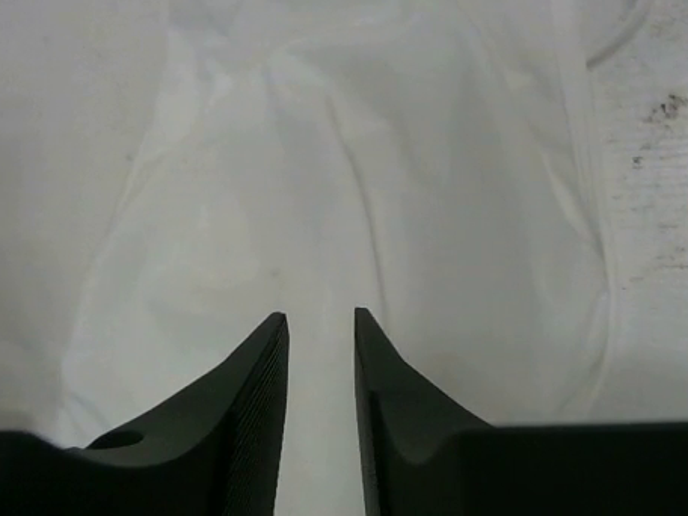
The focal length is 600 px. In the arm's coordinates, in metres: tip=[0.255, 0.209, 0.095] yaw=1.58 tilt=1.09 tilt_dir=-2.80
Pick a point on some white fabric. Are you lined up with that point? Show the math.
White fabric: pixel (368, 139)
Going straight down, the gripper lands at: (441, 320)
Offset right in the picture: about -0.025 m
Offset up in the picture: about 0.071 m
Picture right, in the arm's axes = (cos(yaw), sin(yaw)) = (cos(1.58), sin(1.58)) = (-0.009, 1.000)
Picture up, in the arm's axes = (-sin(yaw), cos(yaw)) = (-1.000, -0.009)
Move = offset right * picture right + offset up * picture up = -0.025 * (-0.009, 1.000) + 0.071 * (-1.000, -0.009) = (-0.071, -0.026) m
Target = tip + move = (0.255, 0.209) + (-0.071, -0.026) = (0.184, 0.183) m
Distance to move = sqrt((-0.071)^2 + (-0.026)^2) = 0.076 m
Lined up (within 0.02 m)? 0.076 >= 0.02, so no
